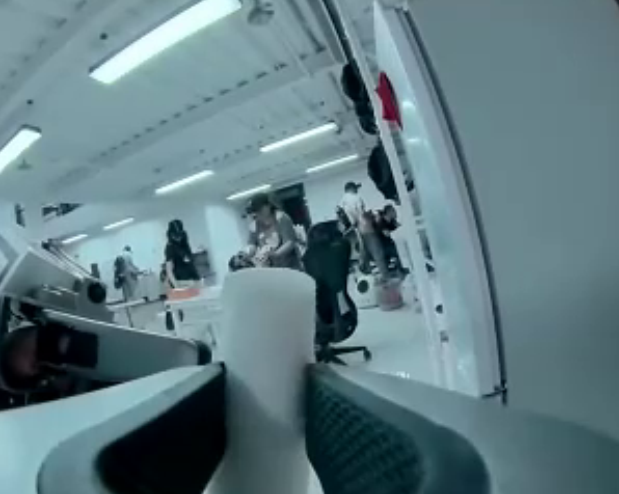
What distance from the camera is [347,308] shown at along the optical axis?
2410 millimetres

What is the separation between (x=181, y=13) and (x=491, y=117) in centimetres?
190.9

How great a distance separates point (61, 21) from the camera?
58.49 inches

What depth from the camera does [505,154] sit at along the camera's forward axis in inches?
22.33

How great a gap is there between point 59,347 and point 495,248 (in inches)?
26.85

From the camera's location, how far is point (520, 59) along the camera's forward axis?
531mm

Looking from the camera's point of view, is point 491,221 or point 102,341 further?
point 491,221

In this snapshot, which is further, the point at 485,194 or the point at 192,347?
the point at 485,194

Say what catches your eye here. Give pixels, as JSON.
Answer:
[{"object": "white cylinder", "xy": [268, 326]}]

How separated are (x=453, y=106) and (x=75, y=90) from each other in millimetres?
3318

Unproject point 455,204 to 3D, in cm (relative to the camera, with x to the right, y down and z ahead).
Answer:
(28.7, -7.8, 59.1)

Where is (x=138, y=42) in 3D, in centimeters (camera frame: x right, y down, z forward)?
(-112.9, -137.0, 162.2)

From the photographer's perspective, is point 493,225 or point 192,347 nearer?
point 192,347

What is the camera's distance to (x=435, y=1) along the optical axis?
551 millimetres

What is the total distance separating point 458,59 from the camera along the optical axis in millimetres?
562

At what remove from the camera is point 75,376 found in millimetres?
146

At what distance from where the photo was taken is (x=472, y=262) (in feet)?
1.976

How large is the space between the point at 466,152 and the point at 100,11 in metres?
2.306
